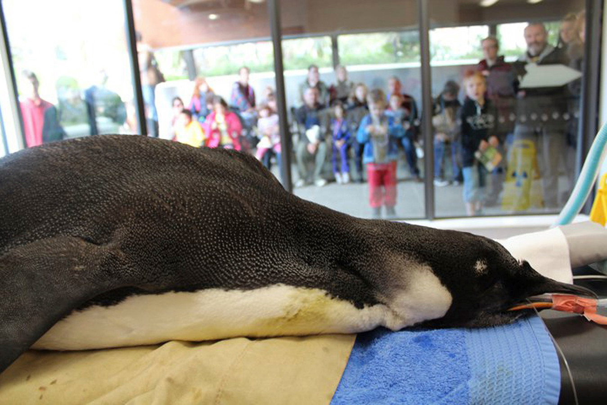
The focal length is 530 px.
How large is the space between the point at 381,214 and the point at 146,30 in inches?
82.7

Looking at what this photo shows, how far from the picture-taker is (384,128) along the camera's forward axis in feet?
11.8

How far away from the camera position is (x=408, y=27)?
11.3ft

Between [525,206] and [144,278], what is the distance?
135 inches

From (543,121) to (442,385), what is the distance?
3.27 metres

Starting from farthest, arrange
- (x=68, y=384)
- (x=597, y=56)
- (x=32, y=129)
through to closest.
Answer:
(x=32, y=129) → (x=597, y=56) → (x=68, y=384)

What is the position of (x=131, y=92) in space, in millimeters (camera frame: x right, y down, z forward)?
(-1221, -778, 3730)

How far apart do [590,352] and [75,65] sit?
3920 mm

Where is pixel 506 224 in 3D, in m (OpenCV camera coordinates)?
(1.33, 0.14, 3.45)

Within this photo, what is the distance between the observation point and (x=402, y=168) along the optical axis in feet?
12.0

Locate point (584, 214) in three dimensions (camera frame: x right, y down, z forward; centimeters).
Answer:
(178, 8, 333)

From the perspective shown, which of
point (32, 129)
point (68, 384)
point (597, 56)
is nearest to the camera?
point (68, 384)

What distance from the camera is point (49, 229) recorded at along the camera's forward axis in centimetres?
62

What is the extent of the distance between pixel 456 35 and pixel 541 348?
3094 millimetres

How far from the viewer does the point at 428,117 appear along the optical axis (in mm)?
3490

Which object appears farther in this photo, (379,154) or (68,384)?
(379,154)

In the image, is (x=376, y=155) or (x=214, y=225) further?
(x=376, y=155)

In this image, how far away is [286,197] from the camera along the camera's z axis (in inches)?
29.4

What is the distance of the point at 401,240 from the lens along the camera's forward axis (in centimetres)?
75

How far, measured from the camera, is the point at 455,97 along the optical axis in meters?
3.49

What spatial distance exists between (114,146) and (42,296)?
0.77ft

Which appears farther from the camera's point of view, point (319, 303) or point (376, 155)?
point (376, 155)

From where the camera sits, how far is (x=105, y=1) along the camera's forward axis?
3.62 meters
